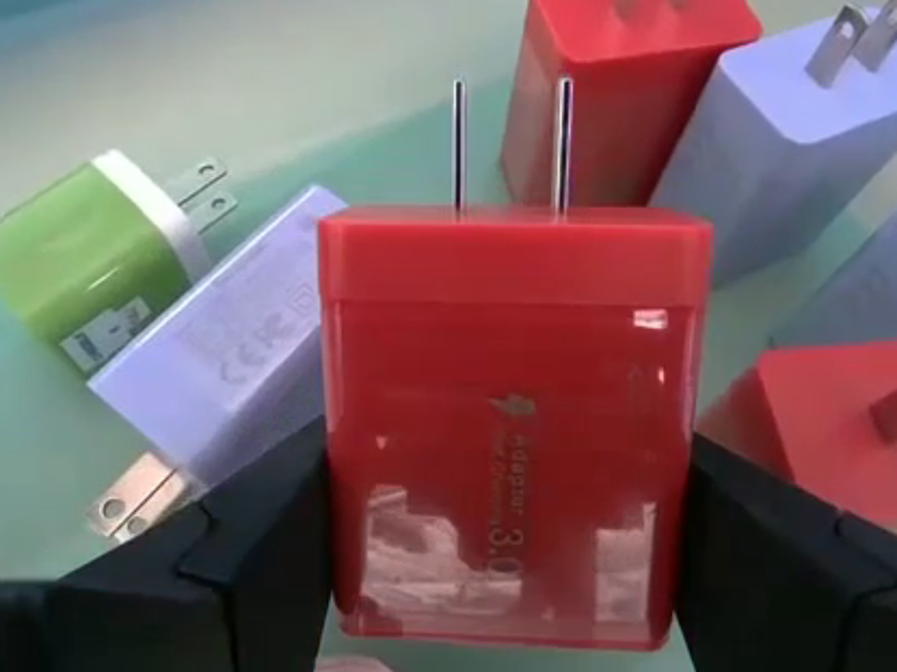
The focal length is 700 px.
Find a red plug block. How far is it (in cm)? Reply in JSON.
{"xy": [632, 27], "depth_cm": 14.4}
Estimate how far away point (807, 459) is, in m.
0.10
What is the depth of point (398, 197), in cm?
19.1
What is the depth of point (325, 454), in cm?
9.1
